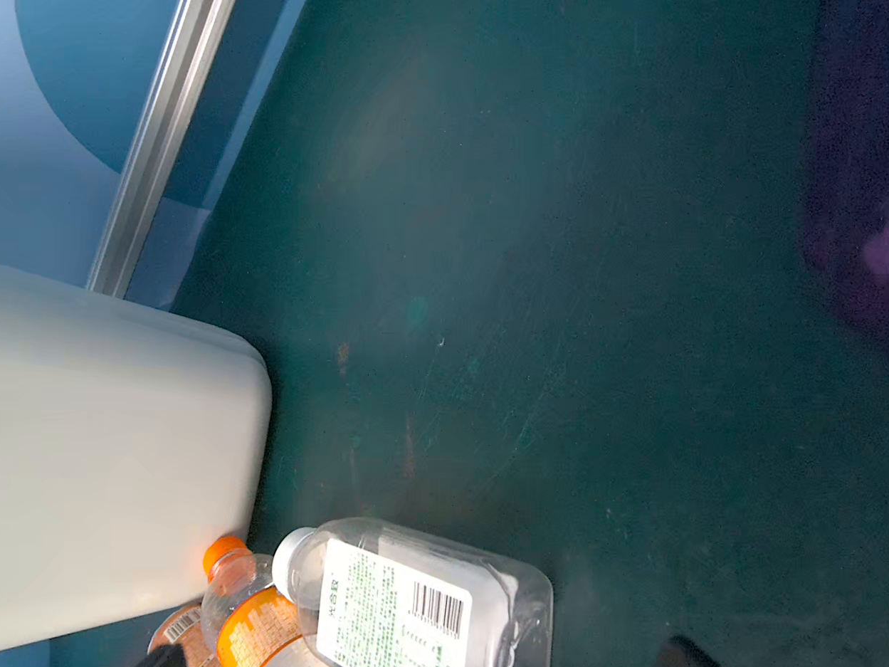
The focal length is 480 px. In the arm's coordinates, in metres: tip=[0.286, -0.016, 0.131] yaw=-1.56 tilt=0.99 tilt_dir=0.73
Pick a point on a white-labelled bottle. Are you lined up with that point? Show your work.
White-labelled bottle: at (427, 615)
Going straight down, the gripper lands at: (630, 586)
Gap right in the image: about -0.067 m
Gap up in the image: about -0.013 m
Image right, in the arm's axes = (cos(yaw), sin(yaw)) = (cos(-1.56), sin(-1.56)) = (0.011, -1.000)
Image up, in the arm's axes = (-sin(yaw), cos(yaw)) = (1.000, 0.011)
Move = gap right * image right + gap up * image up = -0.067 * (0.011, -1.000) + (-0.013) * (1.000, 0.011) = (-0.014, 0.067) m
New position = tip + move = (0.286, -0.016) + (-0.014, 0.067) = (0.272, 0.051) m
Distance to move = sqrt((-0.014)^2 + 0.067^2) = 0.068 m
Lined up (within 0.02 m)? 0.068 >= 0.02, so no
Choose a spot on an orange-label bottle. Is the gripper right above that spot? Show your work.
Orange-label bottle: at (260, 627)
Going straight down, the gripper lands at: (630, 586)
Gap right in the image: about -0.183 m
Gap up in the image: about -0.033 m
Image right, in the arm's axes = (cos(yaw), sin(yaw)) = (cos(-1.56), sin(-1.56)) = (0.011, -1.000)
Image up, in the arm's axes = (-sin(yaw), cos(yaw)) = (1.000, 0.011)
Move = gap right * image right + gap up * image up = -0.183 * (0.011, -1.000) + (-0.033) * (1.000, 0.011) = (-0.035, 0.183) m
New position = tip + move = (0.286, -0.016) + (-0.035, 0.183) = (0.251, 0.167) m
Distance to move = sqrt((-0.035)^2 + 0.183^2) = 0.186 m
Lined up (within 0.02 m)? 0.186 >= 0.02, so no
